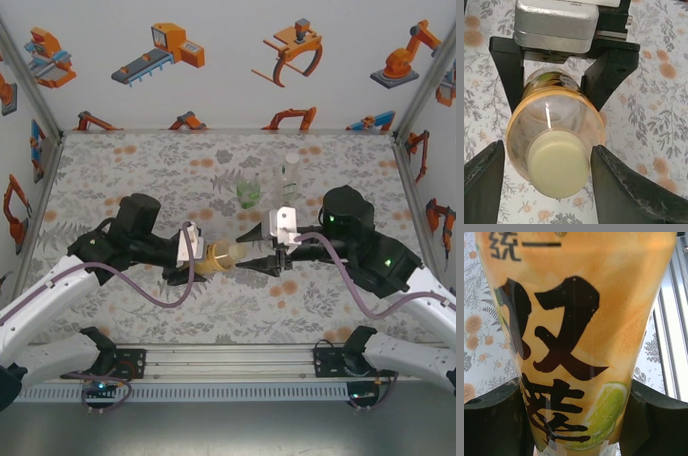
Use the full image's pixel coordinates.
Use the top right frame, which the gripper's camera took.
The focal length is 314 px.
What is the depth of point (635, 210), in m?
0.07
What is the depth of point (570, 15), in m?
0.15
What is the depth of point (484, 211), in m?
0.11
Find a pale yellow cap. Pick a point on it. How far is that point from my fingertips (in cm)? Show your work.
Where the fingertips would meet: at (546, 151), depth ≈ 14.9 cm
Pale yellow cap: at (561, 163), depth ≈ 14.7 cm
Forward = object depth - fingertip depth = 14.7 - 14.9 = -0.2 cm
Right of the fingertips ≈ 0.7 cm
Down from the fingertips ≈ 0.6 cm
Total distance = √(forward² + right² + down²) = √((-0.2)² + 0.7² + 0.6²) = 0.9 cm
